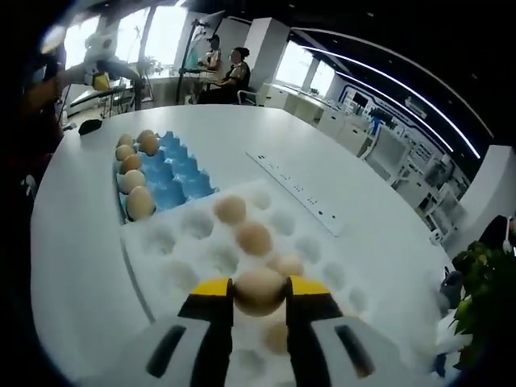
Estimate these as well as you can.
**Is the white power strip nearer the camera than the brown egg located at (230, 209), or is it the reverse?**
The brown egg.

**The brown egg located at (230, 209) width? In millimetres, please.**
39 mm.

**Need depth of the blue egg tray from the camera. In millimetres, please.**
225 mm.

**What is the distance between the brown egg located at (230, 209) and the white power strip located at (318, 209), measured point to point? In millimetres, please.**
201 mm.

